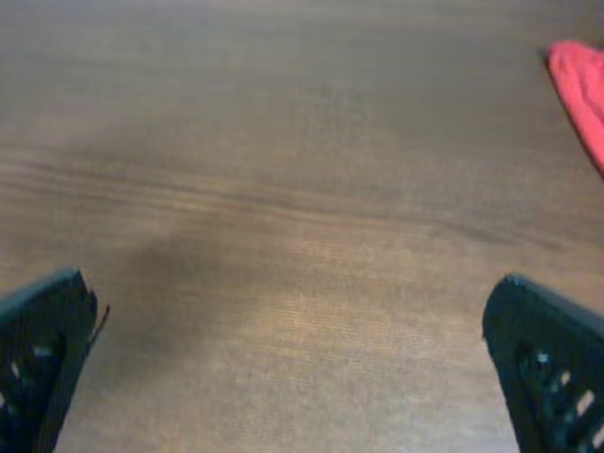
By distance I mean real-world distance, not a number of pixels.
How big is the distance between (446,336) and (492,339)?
0.205m

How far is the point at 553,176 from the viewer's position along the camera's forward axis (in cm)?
38.3

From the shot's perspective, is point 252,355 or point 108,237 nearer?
point 252,355

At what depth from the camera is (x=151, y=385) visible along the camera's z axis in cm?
26.1

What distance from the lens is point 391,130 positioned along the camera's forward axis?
41.0cm

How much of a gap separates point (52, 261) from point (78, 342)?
25.5 cm

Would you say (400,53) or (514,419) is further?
(400,53)

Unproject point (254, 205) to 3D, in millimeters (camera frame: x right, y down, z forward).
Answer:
(-40, -18, 347)

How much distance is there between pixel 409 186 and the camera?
367mm

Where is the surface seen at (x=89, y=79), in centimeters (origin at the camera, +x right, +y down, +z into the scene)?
(-23.1, -16.0, 43.5)

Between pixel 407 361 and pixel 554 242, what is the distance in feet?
0.555

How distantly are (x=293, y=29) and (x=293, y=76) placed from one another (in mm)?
99

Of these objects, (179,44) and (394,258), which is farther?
(179,44)

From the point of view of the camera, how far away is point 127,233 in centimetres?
32.5

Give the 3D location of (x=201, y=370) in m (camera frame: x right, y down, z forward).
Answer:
(-0.066, 0.095, 0.268)

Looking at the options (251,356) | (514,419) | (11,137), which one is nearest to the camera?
(514,419)

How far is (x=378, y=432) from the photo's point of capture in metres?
0.253

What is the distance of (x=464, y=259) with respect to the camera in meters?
0.325

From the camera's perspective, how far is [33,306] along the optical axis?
76 millimetres

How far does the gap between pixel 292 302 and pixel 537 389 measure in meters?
0.221

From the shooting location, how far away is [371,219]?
344 mm

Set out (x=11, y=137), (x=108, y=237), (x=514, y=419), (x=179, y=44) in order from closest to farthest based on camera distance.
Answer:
(x=514, y=419) < (x=108, y=237) < (x=11, y=137) < (x=179, y=44)

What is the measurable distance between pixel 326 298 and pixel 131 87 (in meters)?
0.314
